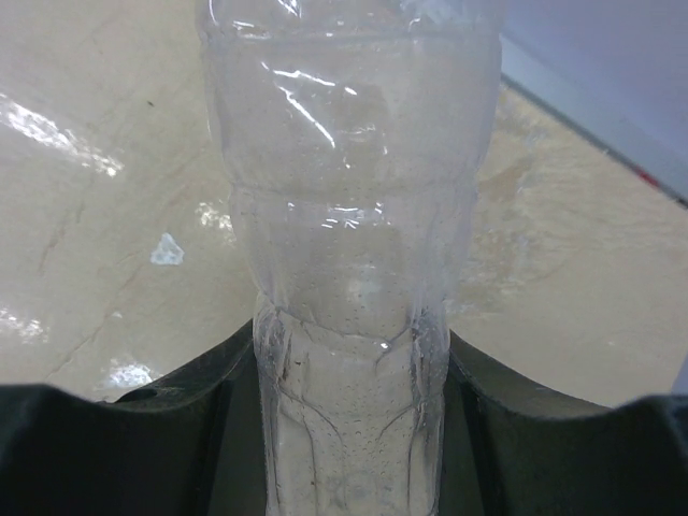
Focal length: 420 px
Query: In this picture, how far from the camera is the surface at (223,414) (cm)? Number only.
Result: 7.2
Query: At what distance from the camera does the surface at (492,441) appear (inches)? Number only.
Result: 2.4
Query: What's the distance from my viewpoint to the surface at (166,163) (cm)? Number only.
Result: 22.1
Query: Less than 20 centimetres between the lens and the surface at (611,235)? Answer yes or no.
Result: No.
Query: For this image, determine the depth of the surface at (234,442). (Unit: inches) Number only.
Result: 3.2
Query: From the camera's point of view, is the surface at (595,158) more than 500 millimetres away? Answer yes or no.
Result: No.
